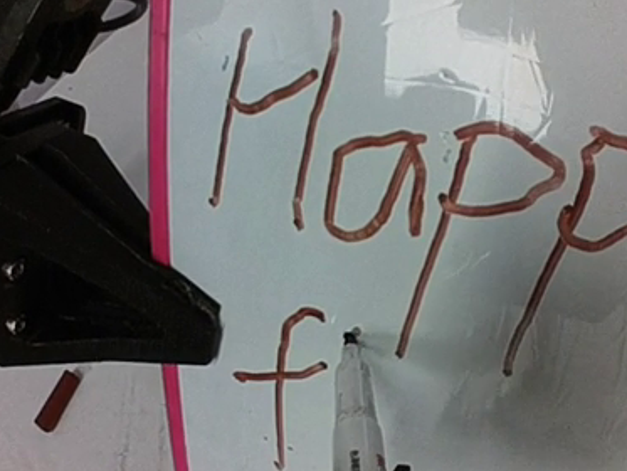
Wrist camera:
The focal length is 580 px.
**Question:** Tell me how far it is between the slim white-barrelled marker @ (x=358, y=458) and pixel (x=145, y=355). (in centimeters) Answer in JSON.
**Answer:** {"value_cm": 9.0}

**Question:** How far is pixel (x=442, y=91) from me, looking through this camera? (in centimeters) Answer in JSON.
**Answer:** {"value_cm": 11.3}

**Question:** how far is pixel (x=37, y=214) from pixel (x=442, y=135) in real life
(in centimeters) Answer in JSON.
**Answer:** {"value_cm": 10.8}

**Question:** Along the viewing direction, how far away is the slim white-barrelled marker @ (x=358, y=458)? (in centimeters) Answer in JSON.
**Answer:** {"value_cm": 9.6}

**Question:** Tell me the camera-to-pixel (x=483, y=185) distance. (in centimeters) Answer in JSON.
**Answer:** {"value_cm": 11.7}

